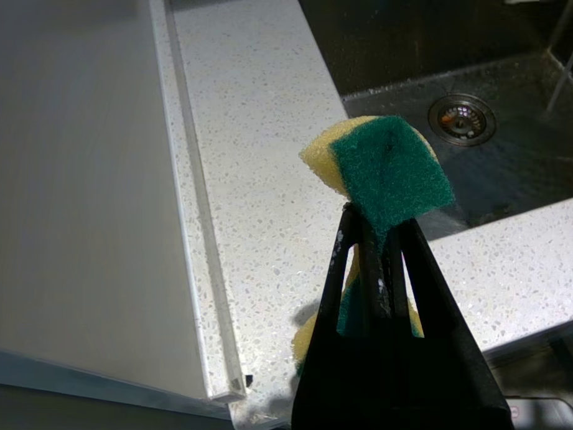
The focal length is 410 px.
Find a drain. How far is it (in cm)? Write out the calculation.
Position in the image: (460, 114)
Endpoints: (428, 120), (494, 120)
Span in the image = 494 − 428 = 66 px
True span ≈ 11.6 cm
Distance from the camera = focal length × true span / span in the image = 410 × 11.6 / 66 = 72.1 cm
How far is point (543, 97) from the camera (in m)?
0.737
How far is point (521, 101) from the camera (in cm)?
73.5
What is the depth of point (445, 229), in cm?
61.0
